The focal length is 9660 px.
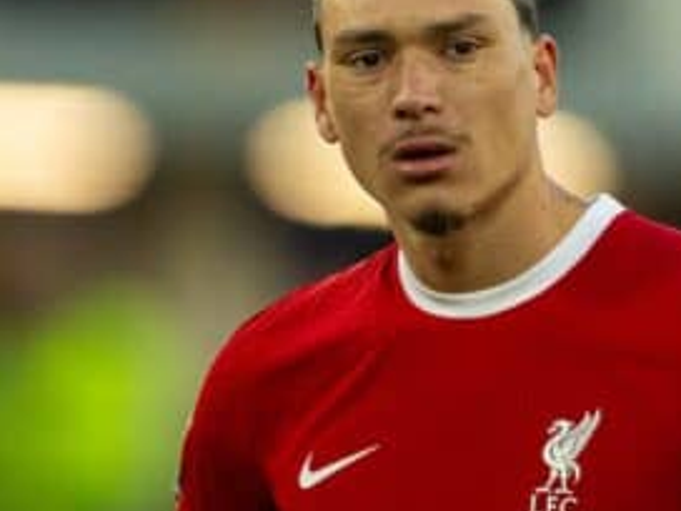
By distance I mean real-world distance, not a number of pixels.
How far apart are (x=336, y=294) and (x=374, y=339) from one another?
0.88 feet

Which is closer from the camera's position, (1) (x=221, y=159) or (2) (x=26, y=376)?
(2) (x=26, y=376)

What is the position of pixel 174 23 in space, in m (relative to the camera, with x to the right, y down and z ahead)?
(-0.91, -1.27, 52.93)

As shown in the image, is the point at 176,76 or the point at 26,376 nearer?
the point at 26,376

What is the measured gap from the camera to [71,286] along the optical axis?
4933cm

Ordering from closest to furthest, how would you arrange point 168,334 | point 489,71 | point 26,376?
point 489,71, point 26,376, point 168,334

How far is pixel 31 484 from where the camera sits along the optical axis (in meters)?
38.3

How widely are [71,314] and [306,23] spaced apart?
12.8 metres

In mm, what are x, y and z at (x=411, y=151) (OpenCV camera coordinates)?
(87, -127, 11775)

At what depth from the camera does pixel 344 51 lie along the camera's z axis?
1194cm

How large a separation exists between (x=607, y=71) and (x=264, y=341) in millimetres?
41367

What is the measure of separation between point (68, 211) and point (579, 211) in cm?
4202

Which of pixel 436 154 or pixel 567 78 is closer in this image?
pixel 436 154

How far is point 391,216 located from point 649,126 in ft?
137

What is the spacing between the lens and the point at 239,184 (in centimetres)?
5455

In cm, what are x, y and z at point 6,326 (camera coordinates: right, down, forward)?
(-139, 30, 4026)

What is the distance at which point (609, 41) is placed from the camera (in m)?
54.2

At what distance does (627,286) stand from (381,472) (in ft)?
1.35

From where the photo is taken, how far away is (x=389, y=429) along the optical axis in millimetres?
12014

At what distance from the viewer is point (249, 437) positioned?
12.4m

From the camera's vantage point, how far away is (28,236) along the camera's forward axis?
53.3 metres

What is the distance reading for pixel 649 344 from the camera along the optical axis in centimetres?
1166

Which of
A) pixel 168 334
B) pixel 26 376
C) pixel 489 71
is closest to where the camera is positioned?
pixel 489 71
